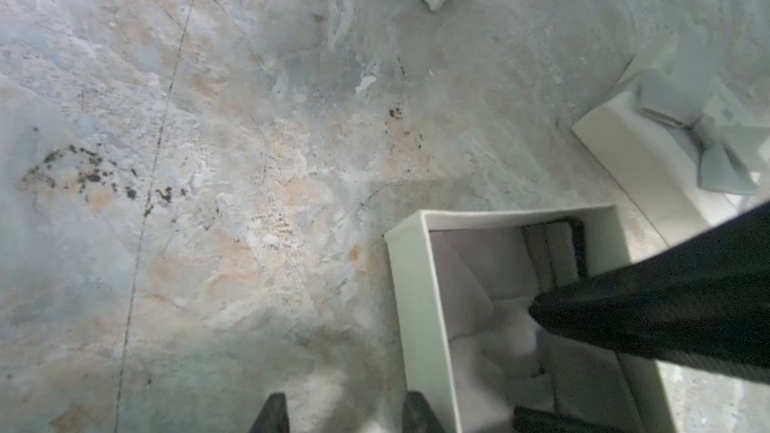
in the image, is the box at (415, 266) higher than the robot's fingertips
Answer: Yes.
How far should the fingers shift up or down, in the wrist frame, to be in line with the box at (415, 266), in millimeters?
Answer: 22 millimetres up.
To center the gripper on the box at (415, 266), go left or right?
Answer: Right.
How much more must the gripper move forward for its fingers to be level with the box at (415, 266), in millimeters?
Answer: 28 millimetres.
